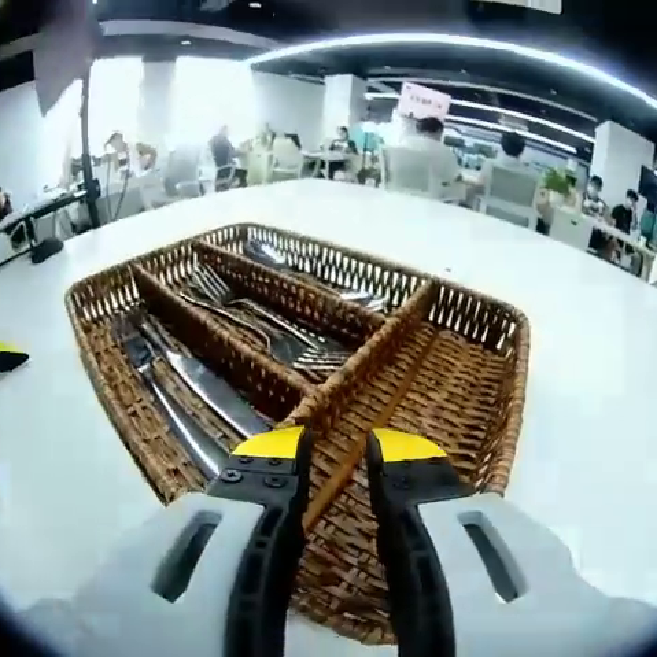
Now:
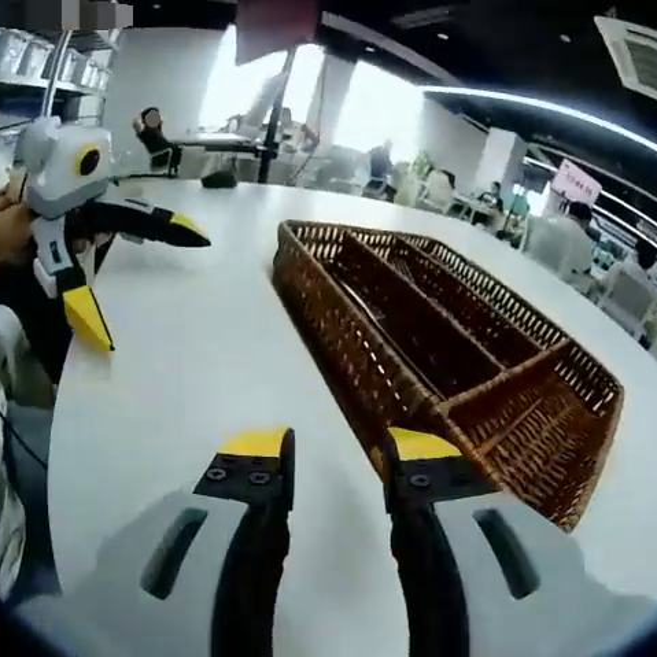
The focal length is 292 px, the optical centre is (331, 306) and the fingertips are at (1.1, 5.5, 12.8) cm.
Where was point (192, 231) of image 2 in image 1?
[10, 352]
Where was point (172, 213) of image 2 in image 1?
out of view
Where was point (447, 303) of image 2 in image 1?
[264, 296]
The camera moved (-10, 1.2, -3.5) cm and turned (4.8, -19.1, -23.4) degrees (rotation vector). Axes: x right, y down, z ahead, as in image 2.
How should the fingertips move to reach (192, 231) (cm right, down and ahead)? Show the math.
In image 1: (10, 352)
Lens distortion: too large to triangulate
Estimated depth ≈ 24.9 cm
Right of the camera ≈ -13.3 cm
Down from the camera ≈ -7.2 cm
Offset = (right, down, depth) − fingertips = (-13.3, -7.2, 24.9) − (1.1, 5.5, 12.8) = (-14.4, -12.7, 12.1) cm
Is that point where the fingertips would close? no
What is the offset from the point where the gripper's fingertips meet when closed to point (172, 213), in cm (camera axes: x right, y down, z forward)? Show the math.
In image 1: out of view, so can't triangulate
Estimated depth ≈ 24.1 cm
Right of the camera ≈ -15.4 cm
Down from the camera ≈ -9.1 cm
Offset = (right, down, depth) − fingertips = (-15.4, -9.1, 24.1) − (1.1, 5.5, 12.8) = (-16.5, -14.6, 11.3) cm
Is that point where the fingertips would close? no
